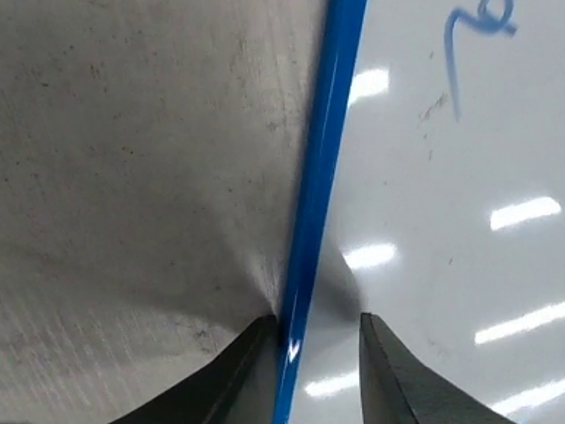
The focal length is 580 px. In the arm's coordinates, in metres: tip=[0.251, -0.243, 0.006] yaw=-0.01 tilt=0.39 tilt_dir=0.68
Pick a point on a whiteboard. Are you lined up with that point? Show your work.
Whiteboard: pixel (555, 212)
Going straight down, the gripper lands at: (311, 317)
Error right in the picture ≈ 0.069 m
Error up in the picture ≈ 0.021 m
Picture right, in the arm's axes = (cos(yaw), sin(yaw)) = (cos(-0.01), sin(-0.01)) = (1.000, -0.010)
Picture up, in the arm's axes = (-sin(yaw), cos(yaw)) = (0.010, 1.000)
Move = error right × picture right + error up × picture up = 0.069 × (1.000, -0.010) + 0.021 × (0.010, 1.000) = (0.069, 0.020) m
New position = tip + move = (0.251, -0.243) + (0.069, 0.020) = (0.320, -0.223) m
Length of the move = √(0.069² + 0.020²) = 0.072 m
Lined up (within 0.02 m)? 0.072 ≥ 0.02, so no
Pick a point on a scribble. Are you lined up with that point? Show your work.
Scribble: pixel (483, 22)
Going straight down, the gripper lands at: (311, 317)
Error right in the picture ≈ 0.038 m
Error up in the picture ≈ 0.071 m
Picture right, in the arm's axes = (cos(yaw), sin(yaw)) = (cos(-0.01), sin(-0.01)) = (1.000, -0.010)
Picture up, in the arm's axes = (-sin(yaw), cos(yaw)) = (0.010, 1.000)
Move = error right × picture right + error up × picture up = 0.038 × (1.000, -0.010) + 0.071 × (0.010, 1.000) = (0.039, 0.071) m
New position = tip + move = (0.251, -0.243) + (0.039, 0.071) = (0.290, -0.172) m
Length of the move = √(0.039² + 0.071²) = 0.081 m
Lined up (within 0.02 m)? 0.081 ≥ 0.02, so no
